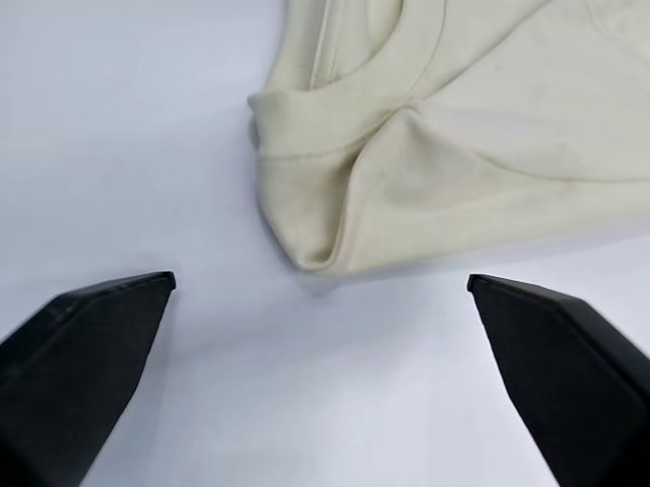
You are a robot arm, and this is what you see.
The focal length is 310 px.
est. distance the surface at (350, 211) to the surface at (416, 361) = 5.8 cm
d(the surface at (450, 398), the surface at (304, 274)) = 6.8 cm
depth to the surface at (176, 187) = 10.6 cm
camera range to the surface at (350, 211) = 10.3 cm
the surface at (304, 274) depth estimate = 10.7 cm
the surface at (435, 417) depth = 10.7 cm
